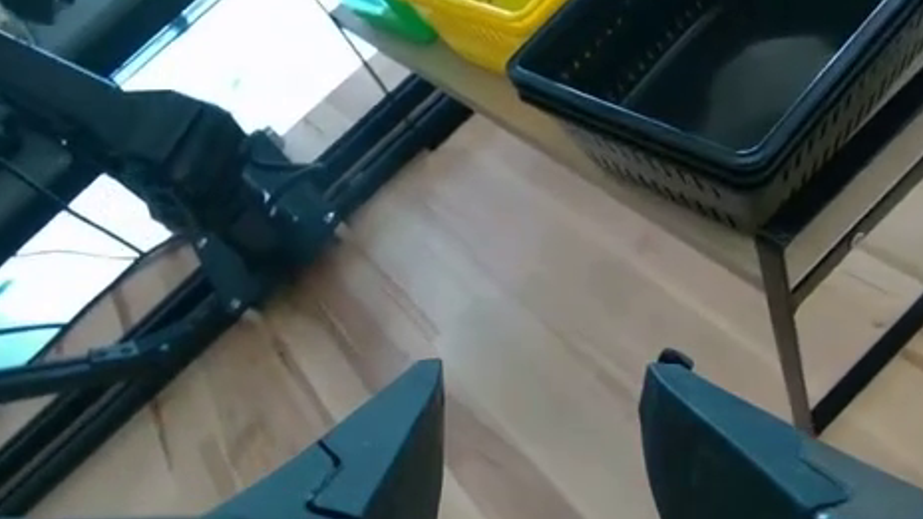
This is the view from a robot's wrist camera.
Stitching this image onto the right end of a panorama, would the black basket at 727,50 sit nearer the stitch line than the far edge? No
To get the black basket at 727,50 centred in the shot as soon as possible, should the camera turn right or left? Right
